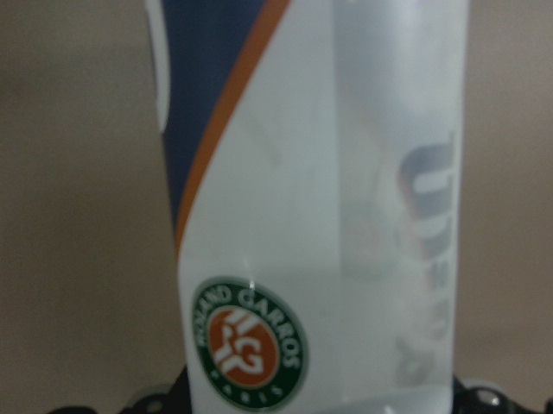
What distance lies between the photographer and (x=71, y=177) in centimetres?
16.7

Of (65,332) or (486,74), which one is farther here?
(486,74)

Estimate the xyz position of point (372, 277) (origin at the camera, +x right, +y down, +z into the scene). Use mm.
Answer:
(19, 14, 81)

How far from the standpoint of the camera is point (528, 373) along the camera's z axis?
23.3 cm

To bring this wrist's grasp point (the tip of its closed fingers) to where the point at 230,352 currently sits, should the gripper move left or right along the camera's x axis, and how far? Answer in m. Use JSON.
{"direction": "left", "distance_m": 0.022}

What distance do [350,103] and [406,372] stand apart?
0.072 m

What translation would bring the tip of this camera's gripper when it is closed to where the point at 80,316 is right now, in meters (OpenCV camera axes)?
(-0.097, -0.011, 0.011)

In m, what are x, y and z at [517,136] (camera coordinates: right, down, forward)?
(0.131, -0.039, 0.220)

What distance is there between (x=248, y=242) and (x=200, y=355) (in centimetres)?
3.1

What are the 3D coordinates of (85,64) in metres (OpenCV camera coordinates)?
(-0.080, -0.060, 0.166)

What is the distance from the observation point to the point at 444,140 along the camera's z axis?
0.153 m

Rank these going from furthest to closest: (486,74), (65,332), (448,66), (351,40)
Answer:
1. (486,74)
2. (65,332)
3. (448,66)
4. (351,40)

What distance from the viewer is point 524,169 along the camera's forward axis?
22.2cm

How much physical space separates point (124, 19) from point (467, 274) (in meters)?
0.209

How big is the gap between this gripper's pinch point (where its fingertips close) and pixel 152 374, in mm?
74

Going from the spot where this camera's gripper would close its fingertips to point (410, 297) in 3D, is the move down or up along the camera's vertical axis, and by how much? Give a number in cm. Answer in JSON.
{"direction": "up", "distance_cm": 3.4}

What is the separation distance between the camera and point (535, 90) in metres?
0.220

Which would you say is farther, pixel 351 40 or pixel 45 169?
pixel 45 169

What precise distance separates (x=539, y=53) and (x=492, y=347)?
165mm

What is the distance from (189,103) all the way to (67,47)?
12.1 cm

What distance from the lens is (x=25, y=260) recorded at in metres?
0.165

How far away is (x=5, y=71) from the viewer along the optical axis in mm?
159

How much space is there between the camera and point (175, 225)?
0.086 metres

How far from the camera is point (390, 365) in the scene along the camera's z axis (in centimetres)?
8.9

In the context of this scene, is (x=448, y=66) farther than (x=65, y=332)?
No

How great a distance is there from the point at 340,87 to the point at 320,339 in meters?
0.049

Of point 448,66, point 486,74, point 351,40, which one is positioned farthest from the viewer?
point 486,74
